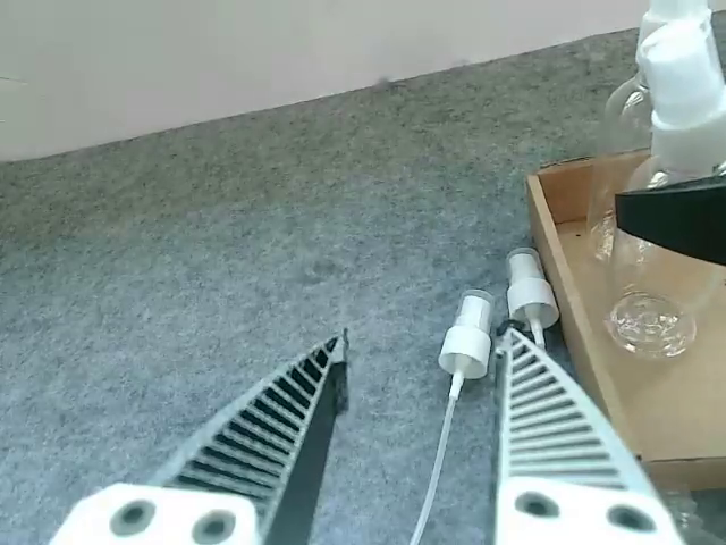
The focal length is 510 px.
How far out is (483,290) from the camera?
28.0 centimetres

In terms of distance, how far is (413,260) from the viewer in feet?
1.003

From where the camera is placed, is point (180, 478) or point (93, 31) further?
point (93, 31)

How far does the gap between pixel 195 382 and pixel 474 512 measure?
163 millimetres

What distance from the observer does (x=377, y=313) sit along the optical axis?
287 millimetres

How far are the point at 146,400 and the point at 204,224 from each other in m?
0.138

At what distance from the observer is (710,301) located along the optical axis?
0.243m

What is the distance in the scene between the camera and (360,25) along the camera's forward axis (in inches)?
15.94

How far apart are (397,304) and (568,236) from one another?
10.2 centimetres

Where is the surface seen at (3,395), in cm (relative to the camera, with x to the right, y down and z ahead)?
(-22.1, 7.7, 31.7)

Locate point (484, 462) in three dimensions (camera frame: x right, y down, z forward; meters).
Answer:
(0.053, 0.083, 0.223)

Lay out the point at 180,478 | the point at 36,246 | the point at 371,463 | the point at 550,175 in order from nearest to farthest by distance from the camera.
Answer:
the point at 180,478, the point at 371,463, the point at 550,175, the point at 36,246

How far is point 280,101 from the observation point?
1.488 feet

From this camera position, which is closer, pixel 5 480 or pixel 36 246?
pixel 5 480

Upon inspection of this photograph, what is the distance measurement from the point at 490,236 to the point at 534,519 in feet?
0.787

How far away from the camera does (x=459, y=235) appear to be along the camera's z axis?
0.309m

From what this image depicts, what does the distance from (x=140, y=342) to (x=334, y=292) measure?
0.125 meters

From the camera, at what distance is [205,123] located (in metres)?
0.468

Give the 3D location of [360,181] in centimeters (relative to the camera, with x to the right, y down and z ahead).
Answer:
(-0.2, -6.4, 36.4)

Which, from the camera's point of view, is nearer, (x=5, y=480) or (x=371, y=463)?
(x=371, y=463)

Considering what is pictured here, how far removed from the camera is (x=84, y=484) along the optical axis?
26.4 centimetres

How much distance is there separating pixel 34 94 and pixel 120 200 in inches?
5.51

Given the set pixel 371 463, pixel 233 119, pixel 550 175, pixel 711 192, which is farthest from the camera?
pixel 233 119
